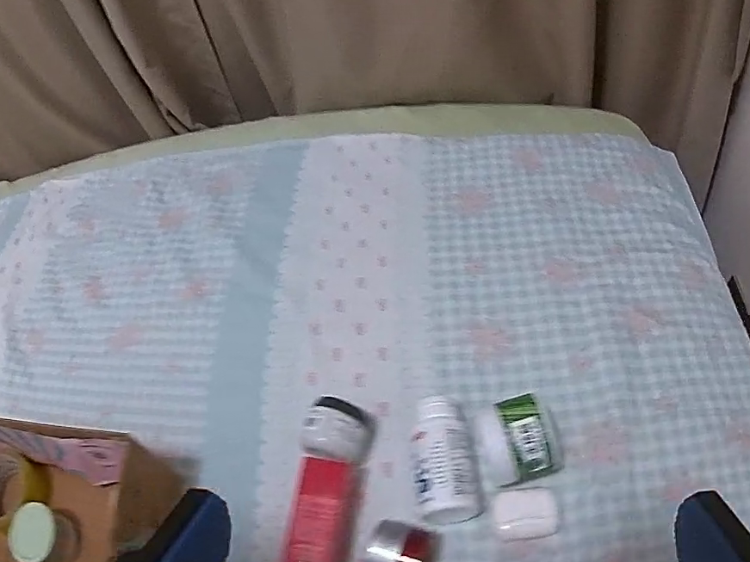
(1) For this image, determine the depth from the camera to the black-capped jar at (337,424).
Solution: 16.3 inches.
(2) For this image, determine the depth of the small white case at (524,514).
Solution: 15.6 inches.
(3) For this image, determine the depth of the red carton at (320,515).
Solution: 15.0 inches.
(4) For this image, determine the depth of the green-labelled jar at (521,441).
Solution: 15.3 inches.
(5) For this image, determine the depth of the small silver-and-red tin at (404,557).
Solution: 14.1 inches.
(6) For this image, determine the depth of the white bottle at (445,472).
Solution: 15.4 inches.
